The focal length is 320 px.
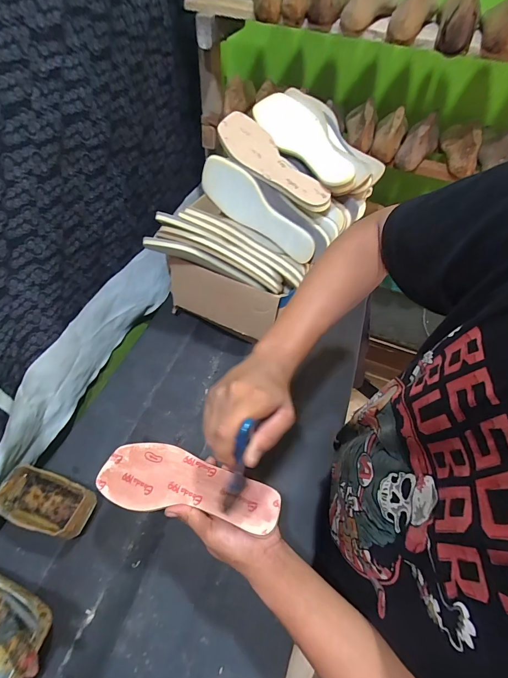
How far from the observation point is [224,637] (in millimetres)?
429

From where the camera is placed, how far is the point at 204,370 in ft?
2.291

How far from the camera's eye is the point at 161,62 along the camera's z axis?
72.1 centimetres

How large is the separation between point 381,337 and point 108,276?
0.879m

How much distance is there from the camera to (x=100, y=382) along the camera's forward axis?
0.963 m

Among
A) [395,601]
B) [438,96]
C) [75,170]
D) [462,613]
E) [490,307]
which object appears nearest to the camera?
[462,613]

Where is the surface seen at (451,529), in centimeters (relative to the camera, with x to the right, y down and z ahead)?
(13.4, 13.1, 22.2)

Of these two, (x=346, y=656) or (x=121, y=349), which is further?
(x=121, y=349)

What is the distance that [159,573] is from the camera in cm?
45.5

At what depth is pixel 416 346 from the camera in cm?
108.1

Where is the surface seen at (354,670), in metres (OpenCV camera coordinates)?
(0.092, 0.307, 0.293)

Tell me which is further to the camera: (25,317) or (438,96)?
(438,96)

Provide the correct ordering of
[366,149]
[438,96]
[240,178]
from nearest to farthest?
[240,178] → [366,149] → [438,96]

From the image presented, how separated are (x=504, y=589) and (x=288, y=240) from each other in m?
0.519

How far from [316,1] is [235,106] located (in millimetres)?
249

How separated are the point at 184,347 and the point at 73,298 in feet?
0.963

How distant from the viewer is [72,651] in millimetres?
428

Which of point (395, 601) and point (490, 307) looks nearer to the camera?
point (490, 307)

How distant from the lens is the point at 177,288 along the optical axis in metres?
0.654

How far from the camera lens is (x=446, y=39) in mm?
595

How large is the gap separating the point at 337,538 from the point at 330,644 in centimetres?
10.1

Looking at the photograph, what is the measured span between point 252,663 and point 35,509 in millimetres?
384

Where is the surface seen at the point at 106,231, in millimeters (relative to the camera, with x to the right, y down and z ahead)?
(-359, -257, 757)
